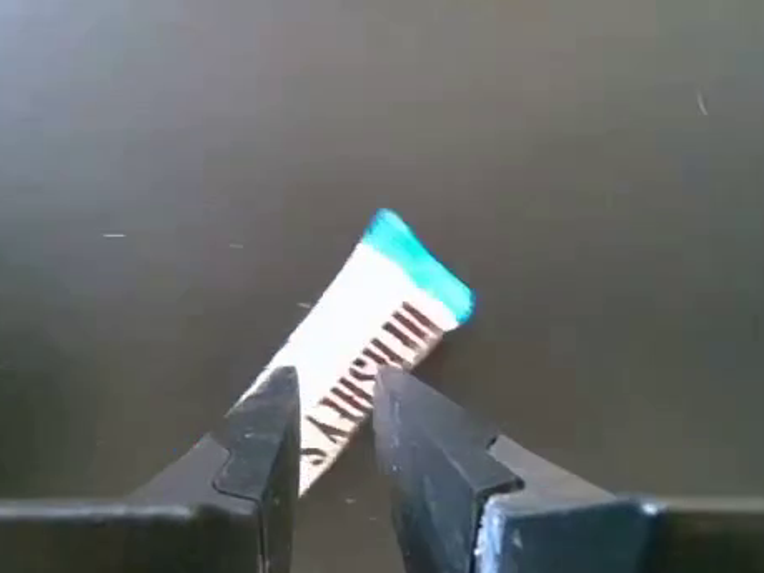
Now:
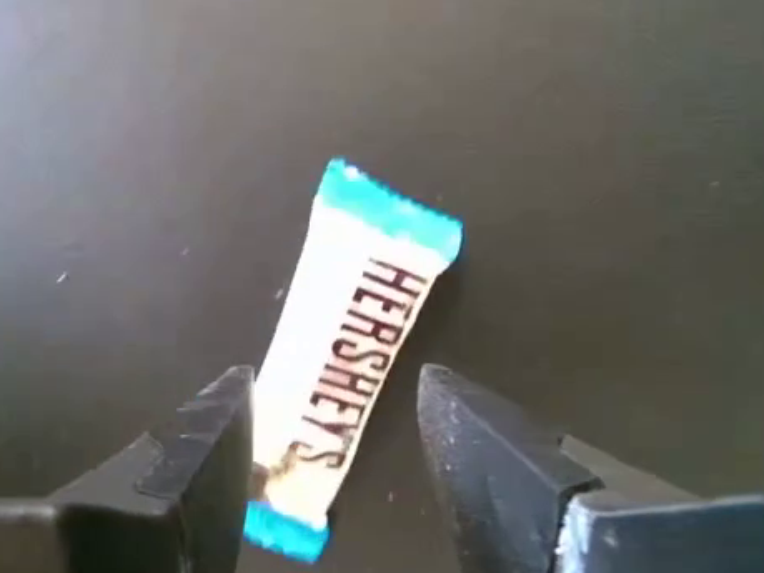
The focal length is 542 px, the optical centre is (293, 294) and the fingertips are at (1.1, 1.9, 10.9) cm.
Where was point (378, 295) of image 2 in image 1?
[400, 333]
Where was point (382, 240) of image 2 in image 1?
[413, 289]
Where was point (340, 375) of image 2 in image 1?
[349, 389]
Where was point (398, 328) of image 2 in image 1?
[407, 363]
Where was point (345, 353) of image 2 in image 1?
[358, 371]
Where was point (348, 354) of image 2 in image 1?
[361, 372]
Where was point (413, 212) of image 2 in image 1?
[440, 273]
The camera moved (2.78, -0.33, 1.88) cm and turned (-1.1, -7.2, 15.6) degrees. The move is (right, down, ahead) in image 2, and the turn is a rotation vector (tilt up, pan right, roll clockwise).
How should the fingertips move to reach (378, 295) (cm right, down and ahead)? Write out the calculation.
Same point in image 1: (400, 333)
Lens distortion: small
Corrected for the turn = (400, 333) rotated by (1.1, 7.2, -15.6) degrees = (477, 283)
Disparity in x = 477 - 378 = 99 px
Pixels from centre = 477 - 293 = 184 px
Depth = (focal length × move right - pixels from centre × move ahead) / disparity = (542 × 2.78 - 184 × 1.88) / 99 = (1506.76 - 345.92) / 99 = 1160.84 / 99 = 11.7 cm
Right of the camera = (x - centre x) × depth / focal length = (378 - 293) × 11.7 / 542 = 1.8 cm
Down from the camera = (y - centre y) × depth / focal length = (295 - 294) × 11.7 / 542 = 0.0 cm
Offset = (right, down, depth) - fingertips = (1.8, 0.0, 11.7) - (1.1, 1.9, 10.9) = (0.7, -1.9, 0.8) cm
Between the fingers? maybe
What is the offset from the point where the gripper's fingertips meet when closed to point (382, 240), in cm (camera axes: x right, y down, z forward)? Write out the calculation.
Same point in image 1: (413, 289)
Lens distortion: small
Corrected for the turn = (413, 289) rotated by (1.1, 7.2, -15.6) degrees = (479, 236)
Disparity in x = 479 - 382 = 97 px
Pixels from centre = 479 - 293 = 186 px
Depth = (focal length × move right - pixels from centre × move ahead) / disparity = (542 × 2.78 - 186 × 1.88) / 97 = (1506.76 - 349.68) / 97 = 1157.08 / 97 = 11.9 cm
Right of the camera = (x - centre x) × depth / focal length = (382 - 293) × 11.9 / 542 = 2.0 cm
Down from the camera = (y - centre y) × depth / focal length = (240 - 294) × 11.9 / 542 = -1.2 cm
Offset = (right, down, depth) - fingertips = (2.0, -1.2, 11.9) - (1.1, 1.9, 10.9) = (0.9, -3.1, 1.0) cm
Between the fingers? no
